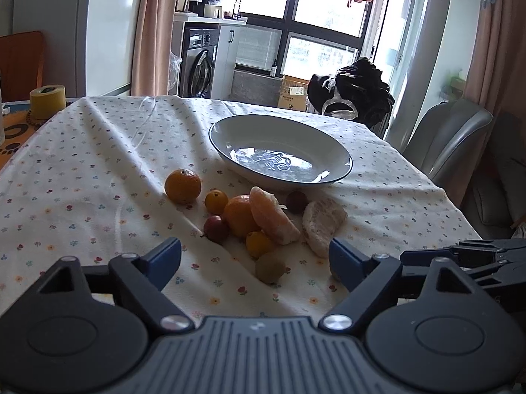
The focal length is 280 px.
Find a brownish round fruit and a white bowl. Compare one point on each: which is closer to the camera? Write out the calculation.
Brownish round fruit: at (181, 185), depth ≈ 28.3 cm
White bowl: at (279, 153), depth ≈ 42.8 cm
Depths: 28.3 < 42.8
Closer to the camera: brownish round fruit
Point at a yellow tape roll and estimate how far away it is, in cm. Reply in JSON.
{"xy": [47, 99], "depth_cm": 40.2}
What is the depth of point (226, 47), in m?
2.350
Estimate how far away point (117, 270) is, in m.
0.080
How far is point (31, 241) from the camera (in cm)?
19.5
